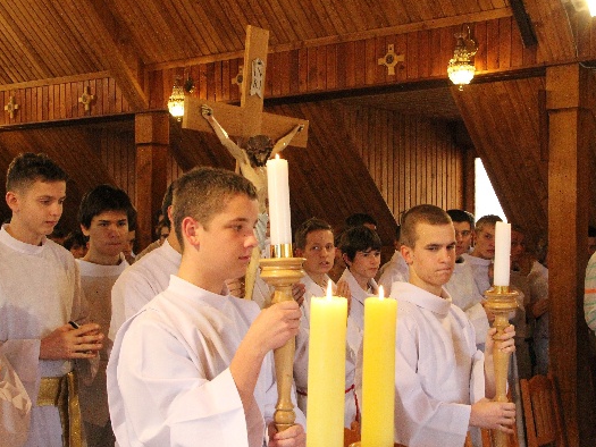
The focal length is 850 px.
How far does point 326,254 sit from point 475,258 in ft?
5.71

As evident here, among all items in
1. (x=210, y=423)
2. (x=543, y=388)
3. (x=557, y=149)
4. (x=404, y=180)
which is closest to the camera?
(x=210, y=423)

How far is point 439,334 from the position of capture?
3.10m

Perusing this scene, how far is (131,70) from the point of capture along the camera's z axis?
910cm

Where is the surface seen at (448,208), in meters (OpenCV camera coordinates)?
(1.95, -0.20, 10.91)

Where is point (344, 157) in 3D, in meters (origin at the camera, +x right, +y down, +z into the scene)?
(0.52, -0.75, 9.54)

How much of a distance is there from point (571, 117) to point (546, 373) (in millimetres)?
2076

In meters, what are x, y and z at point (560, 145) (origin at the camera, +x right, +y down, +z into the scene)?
(2.01, -0.60, 6.46)

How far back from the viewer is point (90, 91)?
10.0m

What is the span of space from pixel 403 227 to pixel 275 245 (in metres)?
1.89

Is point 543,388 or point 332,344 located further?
point 543,388

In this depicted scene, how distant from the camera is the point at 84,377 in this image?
160 inches

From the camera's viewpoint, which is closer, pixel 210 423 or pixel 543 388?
pixel 210 423

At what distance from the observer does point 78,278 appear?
416 cm

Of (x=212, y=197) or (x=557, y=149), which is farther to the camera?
(x=557, y=149)

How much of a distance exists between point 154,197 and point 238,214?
749 centimetres

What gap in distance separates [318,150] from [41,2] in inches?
135

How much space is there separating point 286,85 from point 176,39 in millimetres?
1385

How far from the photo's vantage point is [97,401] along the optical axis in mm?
4277

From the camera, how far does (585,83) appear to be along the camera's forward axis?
6.53 m

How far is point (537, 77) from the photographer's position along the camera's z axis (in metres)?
7.12

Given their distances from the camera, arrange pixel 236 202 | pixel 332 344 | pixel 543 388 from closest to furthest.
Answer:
pixel 332 344 < pixel 236 202 < pixel 543 388

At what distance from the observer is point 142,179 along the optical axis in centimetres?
950
